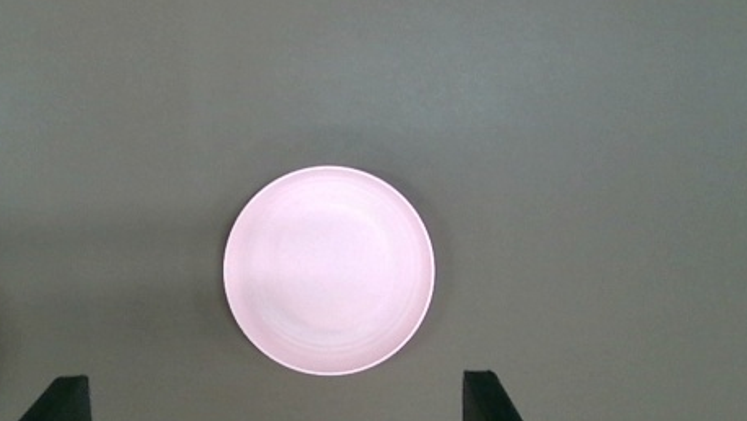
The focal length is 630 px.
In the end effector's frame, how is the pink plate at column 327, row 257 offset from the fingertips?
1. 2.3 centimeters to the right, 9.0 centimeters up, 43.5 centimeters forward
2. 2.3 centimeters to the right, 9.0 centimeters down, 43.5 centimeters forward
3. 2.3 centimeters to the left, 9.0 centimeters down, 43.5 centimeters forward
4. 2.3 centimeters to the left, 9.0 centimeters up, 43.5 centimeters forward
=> 2.
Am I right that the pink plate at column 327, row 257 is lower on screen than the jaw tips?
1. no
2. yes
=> 1.
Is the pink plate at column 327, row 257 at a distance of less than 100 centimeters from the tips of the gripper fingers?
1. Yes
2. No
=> 1.
